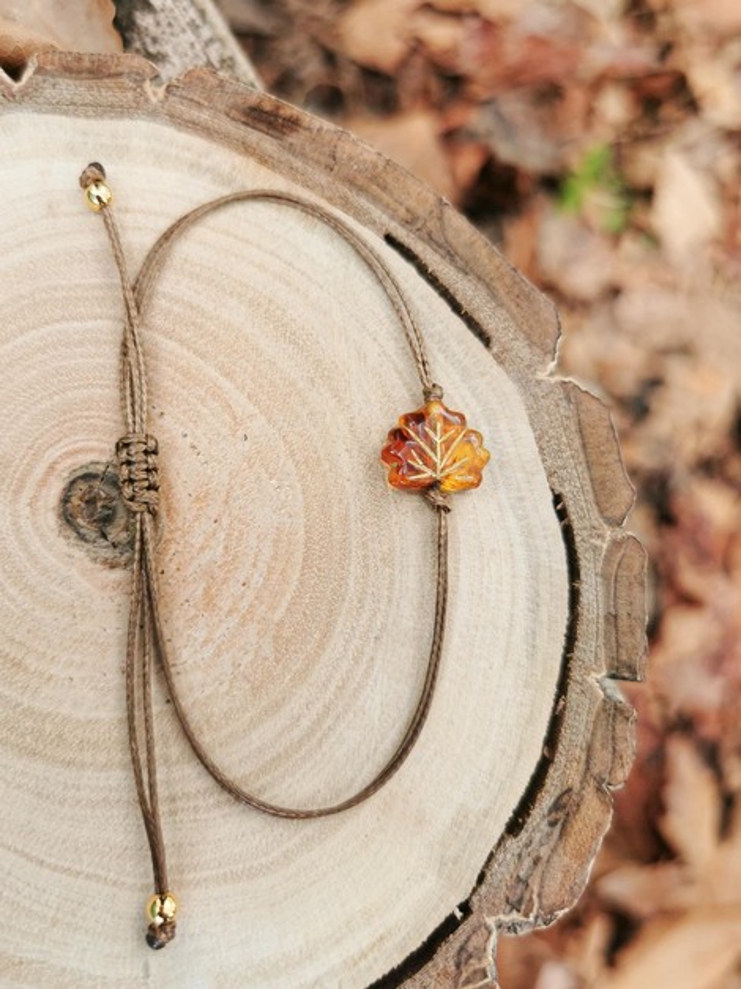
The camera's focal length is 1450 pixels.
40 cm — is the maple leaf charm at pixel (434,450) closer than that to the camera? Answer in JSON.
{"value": true}
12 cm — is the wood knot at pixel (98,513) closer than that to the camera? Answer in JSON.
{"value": false}
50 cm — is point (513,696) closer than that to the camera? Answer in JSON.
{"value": true}
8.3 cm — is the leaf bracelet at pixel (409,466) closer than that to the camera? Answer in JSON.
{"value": false}
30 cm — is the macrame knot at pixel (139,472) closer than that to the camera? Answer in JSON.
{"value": true}
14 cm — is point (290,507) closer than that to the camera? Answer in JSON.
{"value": false}
